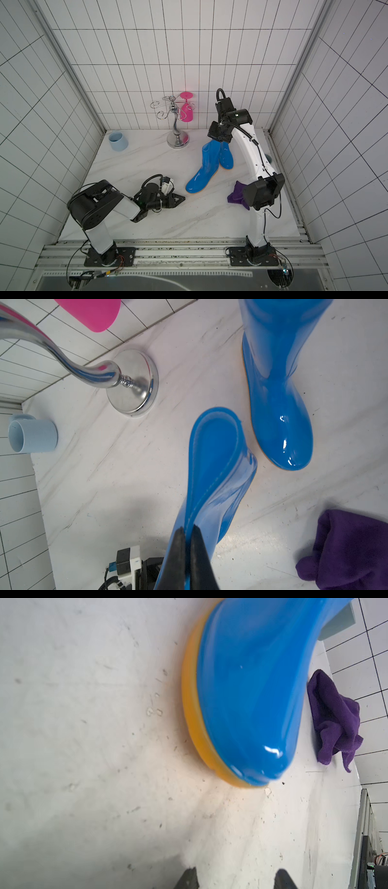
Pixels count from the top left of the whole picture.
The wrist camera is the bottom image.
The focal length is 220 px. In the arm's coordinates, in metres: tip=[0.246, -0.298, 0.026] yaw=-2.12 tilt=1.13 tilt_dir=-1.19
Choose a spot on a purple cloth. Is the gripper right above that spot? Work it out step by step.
Purple cloth: pixel (334, 719)
Spot straight below the gripper: (206, 875)
Offset right in the image ≈ 0.227 m
Offset up in the image ≈ 0.164 m
Image right, in the arm's axes = (cos(yaw), sin(yaw)) = (cos(-2.12), sin(-2.12)) = (-0.522, -0.853)
Image up, in the arm's axes = (-sin(yaw), cos(yaw)) = (0.853, -0.522)
Move = offset right × image right + offset up × image up = 0.227 × (-0.522, -0.853) + 0.164 × (0.853, -0.522) = (0.021, -0.279) m
New position = tip + move = (0.246, -0.298) + (0.021, -0.279) = (0.267, -0.577) m
Distance to move = √(0.021² + (-0.279)²) = 0.280 m
Lined up (within 0.02 m)? 0.280 ≥ 0.02, so no
